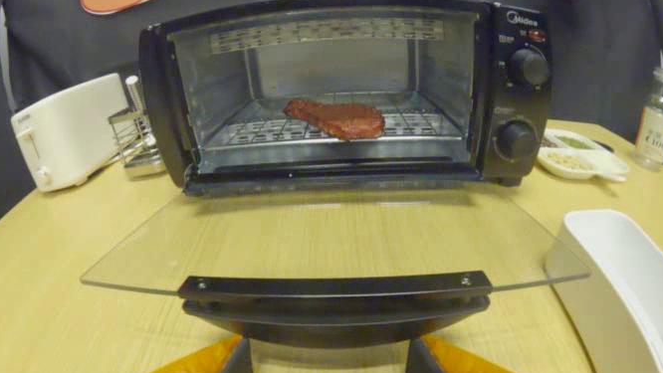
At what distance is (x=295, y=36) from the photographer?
11.15 inches

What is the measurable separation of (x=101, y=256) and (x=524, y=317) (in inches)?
13.25

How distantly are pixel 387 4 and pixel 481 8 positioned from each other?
0.255 feet

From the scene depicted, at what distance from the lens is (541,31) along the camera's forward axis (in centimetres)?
19.5

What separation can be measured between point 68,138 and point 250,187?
0.347 m

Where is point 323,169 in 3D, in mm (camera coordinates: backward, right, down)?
(-282, -7, -17)

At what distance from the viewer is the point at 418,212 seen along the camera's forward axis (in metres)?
0.262

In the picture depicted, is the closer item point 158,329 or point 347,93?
point 158,329

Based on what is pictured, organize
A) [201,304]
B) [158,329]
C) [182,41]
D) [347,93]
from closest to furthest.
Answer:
[201,304] → [158,329] → [182,41] → [347,93]

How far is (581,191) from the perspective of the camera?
0.287m

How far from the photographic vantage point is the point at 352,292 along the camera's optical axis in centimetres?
10.9

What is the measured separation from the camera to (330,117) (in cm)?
29.3

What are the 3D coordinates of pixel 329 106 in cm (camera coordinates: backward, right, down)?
(-32.1, -0.3, -9.4)

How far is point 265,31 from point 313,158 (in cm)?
15.6

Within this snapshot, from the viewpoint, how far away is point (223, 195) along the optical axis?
0.294 meters

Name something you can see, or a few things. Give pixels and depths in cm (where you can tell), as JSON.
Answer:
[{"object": "small wire rack", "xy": [135, 137]}, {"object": "little bottle", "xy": [655, 120]}, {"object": "white rectangular bin", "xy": [638, 306]}, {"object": "white toaster", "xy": [71, 130], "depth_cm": 35.8}, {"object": "black toaster oven", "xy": [344, 88], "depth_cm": 45.7}, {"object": "round wooden table", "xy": [16, 291]}]

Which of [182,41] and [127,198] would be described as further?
[127,198]

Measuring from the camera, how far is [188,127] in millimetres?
266
